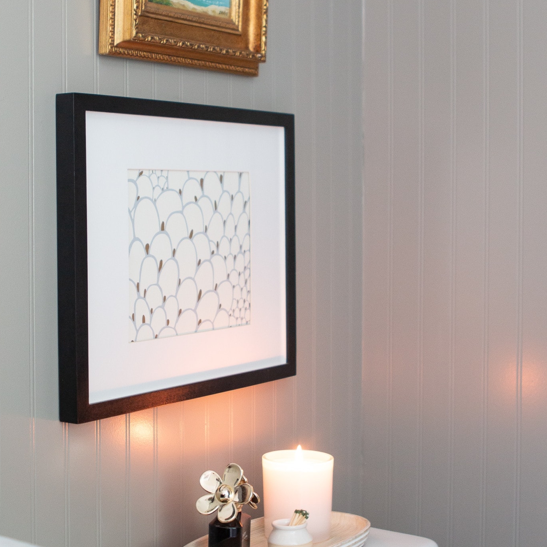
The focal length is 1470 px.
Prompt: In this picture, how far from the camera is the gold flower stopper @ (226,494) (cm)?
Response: The gold flower stopper @ (226,494) sits about 155.2 centimetres away.

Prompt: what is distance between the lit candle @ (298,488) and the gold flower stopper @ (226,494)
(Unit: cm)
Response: Close to 10.0 centimetres.

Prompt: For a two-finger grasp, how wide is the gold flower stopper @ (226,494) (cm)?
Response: 6.2 centimetres wide.

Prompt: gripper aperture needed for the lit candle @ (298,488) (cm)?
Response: Approximately 7.9 centimetres.

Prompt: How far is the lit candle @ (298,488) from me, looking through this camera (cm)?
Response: About 161.1 centimetres from the camera.

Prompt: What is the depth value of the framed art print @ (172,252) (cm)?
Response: Roughly 165.5 centimetres from the viewpoint.

